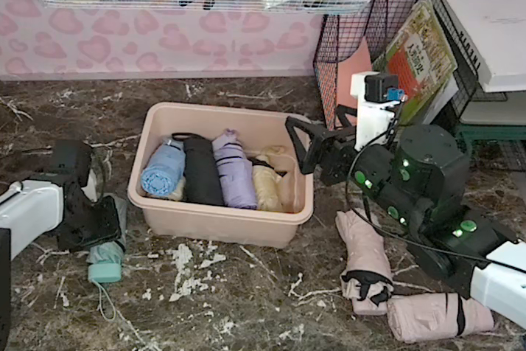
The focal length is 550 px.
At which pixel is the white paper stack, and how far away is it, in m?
(510, 36), 0.953 m
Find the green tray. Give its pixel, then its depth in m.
(465, 133), 0.993 m
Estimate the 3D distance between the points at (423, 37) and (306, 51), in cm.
26.5
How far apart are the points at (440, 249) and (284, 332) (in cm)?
38.3
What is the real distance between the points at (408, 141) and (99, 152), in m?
0.679
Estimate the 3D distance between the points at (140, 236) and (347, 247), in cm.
35.9
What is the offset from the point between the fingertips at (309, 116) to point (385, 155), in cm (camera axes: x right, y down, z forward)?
7.4, 4.7, -9.5
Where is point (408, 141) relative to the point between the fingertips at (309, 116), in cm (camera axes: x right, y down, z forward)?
7.0, 2.7, -17.9
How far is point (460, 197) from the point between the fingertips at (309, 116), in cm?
22.7
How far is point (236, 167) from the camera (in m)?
0.957
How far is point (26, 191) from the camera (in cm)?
65.5
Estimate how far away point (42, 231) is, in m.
0.661
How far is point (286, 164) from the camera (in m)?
1.036
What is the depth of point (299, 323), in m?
0.881
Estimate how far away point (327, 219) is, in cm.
100.1
